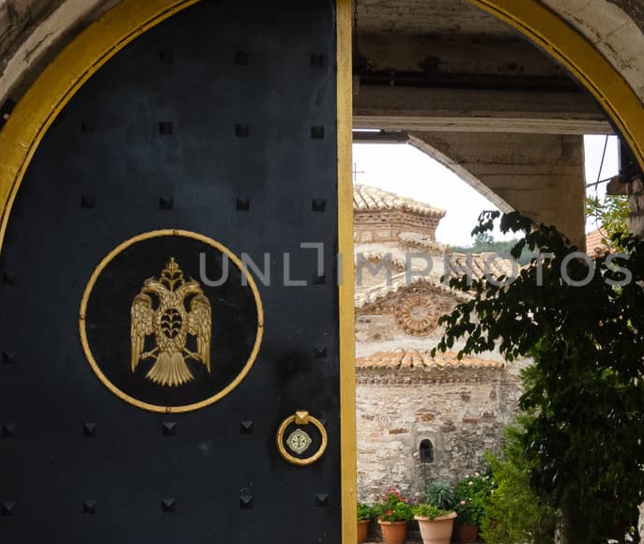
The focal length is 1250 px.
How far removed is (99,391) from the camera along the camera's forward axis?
3.46 meters

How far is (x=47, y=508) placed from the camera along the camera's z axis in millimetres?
3423

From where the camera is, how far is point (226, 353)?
3.53m

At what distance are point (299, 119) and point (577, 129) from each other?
15.6 ft

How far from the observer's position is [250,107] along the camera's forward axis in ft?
11.8

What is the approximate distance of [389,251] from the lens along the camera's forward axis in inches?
742

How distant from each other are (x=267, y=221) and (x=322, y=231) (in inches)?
6.3

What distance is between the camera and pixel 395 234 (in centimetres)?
1915

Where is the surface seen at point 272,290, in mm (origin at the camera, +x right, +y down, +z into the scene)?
(-137, 52, 3551)

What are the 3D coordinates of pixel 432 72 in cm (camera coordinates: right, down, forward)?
(63, -114, 708)

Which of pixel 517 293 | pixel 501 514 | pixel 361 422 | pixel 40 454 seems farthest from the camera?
pixel 361 422

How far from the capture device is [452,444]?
15.2m

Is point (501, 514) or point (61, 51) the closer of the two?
point (61, 51)

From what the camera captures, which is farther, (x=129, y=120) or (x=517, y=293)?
(x=517, y=293)

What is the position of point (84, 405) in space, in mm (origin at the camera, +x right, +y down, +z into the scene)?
(-644, 364, 3458)

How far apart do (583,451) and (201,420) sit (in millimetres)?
2779

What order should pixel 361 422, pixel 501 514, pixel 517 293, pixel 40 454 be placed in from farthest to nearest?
pixel 361 422, pixel 501 514, pixel 517 293, pixel 40 454

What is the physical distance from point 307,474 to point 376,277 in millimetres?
15007

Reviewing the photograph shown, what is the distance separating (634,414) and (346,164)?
7.25 feet

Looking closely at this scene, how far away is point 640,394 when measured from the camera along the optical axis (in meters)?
5.12

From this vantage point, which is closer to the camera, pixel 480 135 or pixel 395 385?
pixel 480 135

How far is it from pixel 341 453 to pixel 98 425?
67 cm

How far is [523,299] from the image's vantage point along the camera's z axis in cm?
548
